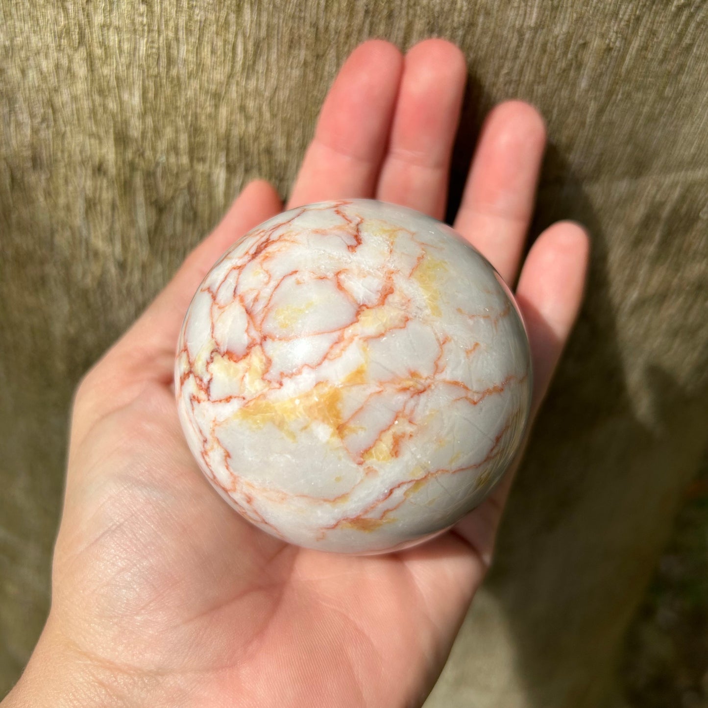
required jaw opening for the white marble sphere at (353,375) = 0.072 metres
depth of the white marble sphere at (353,375) = 0.181 metres
